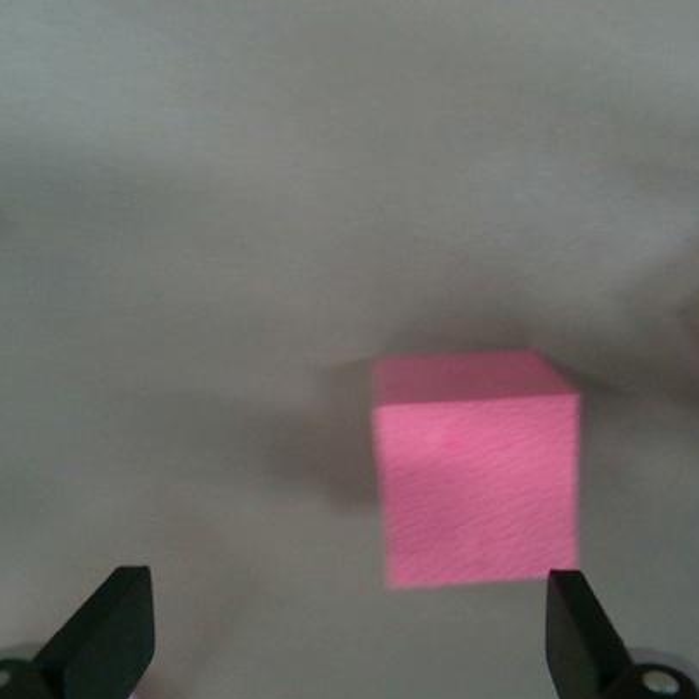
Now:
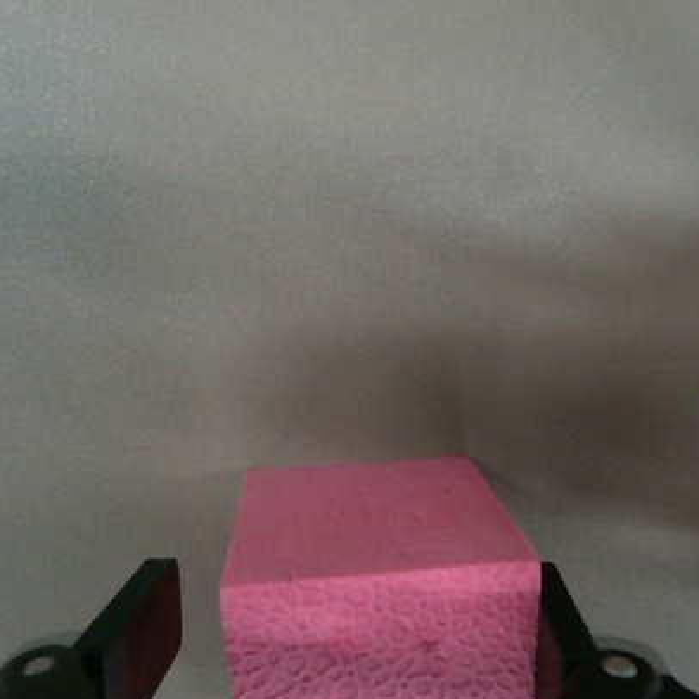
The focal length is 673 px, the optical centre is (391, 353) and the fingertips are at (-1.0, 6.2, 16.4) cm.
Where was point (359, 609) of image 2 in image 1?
[459, 423]
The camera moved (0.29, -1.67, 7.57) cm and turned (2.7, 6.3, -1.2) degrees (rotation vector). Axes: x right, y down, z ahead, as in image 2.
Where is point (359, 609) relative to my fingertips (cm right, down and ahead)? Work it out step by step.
Match in image 1: (459, 423)
Lens distortion: small
With the camera's turn undone = (459, 423) rotated by (-2.7, -6.3, 1.2) degrees = (383, 455)
Disparity in y = 455 - 609 = -154 px
Pixels from centre = 455 - 353 = 102 px
Depth = (focal length · move down - pixels from centre · move ahead) / disparity = (673 · (-1.67) - 102 · 7.57) / (-154) = (-1123.91 - 772.14) / (-154) = -1896.05 / (-154) = 12.3 cm
Right of the camera = (x - centre x) · depth / focal length = (359 - 391) · 12.3 / 673 = -0.6 cm
Down from the camera = (y - centre y) · depth / focal length = (609 - 353) · 12.3 / 673 = 4.7 cm
Offset = (right, down, depth) - fingertips = (-0.6, 4.7, 12.3) - (-1.0, 6.2, 16.4) = (0.4, -1.5, -4.1) cm
Is that point where the fingertips would close? no
